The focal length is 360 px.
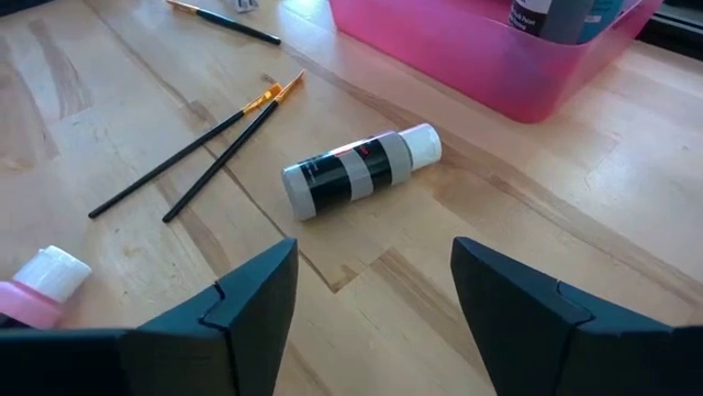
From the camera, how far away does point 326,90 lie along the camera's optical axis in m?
0.308

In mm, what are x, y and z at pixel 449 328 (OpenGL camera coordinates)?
(50, -67, -178)

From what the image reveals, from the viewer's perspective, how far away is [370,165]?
0.215m

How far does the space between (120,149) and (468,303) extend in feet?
0.939

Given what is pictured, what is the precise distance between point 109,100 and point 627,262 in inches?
16.12

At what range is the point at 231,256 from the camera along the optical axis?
21.2 cm

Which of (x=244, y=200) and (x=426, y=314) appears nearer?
(x=426, y=314)

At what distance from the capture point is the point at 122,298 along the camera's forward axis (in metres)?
0.200

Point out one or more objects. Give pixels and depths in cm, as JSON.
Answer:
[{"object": "black-and-grey label", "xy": [357, 171], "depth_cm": 21.3}]

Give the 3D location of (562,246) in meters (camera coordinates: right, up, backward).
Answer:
(0.121, -0.030, -0.201)

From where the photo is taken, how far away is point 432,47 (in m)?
0.285

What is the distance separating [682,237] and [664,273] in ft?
0.100

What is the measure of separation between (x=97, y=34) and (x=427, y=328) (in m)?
0.466

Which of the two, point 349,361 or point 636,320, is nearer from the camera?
point 636,320

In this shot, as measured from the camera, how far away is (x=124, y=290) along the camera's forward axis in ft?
0.665

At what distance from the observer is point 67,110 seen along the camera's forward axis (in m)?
0.315

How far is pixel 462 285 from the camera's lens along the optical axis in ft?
0.334

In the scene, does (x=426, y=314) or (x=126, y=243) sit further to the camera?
(x=126, y=243)
